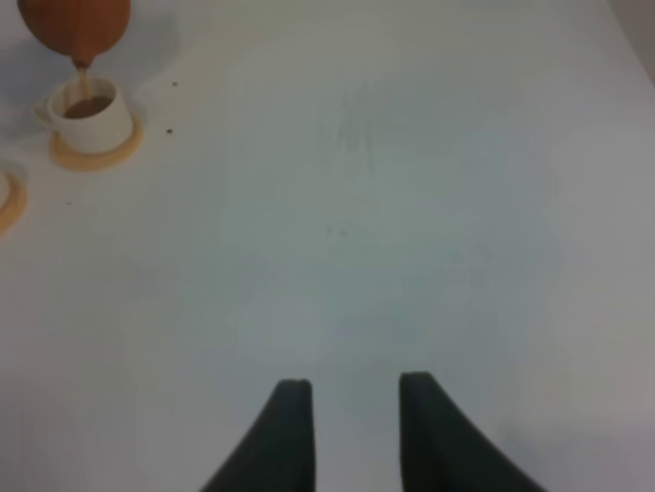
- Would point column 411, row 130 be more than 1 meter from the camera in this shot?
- no
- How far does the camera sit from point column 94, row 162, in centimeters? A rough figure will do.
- 50 centimeters.
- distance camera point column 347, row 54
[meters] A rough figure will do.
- Approximately 0.58 meters.
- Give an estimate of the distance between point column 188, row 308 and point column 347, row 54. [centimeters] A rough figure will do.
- Around 30 centimeters.
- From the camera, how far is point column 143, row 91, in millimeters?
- 556 millimeters.
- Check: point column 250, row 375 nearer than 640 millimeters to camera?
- yes
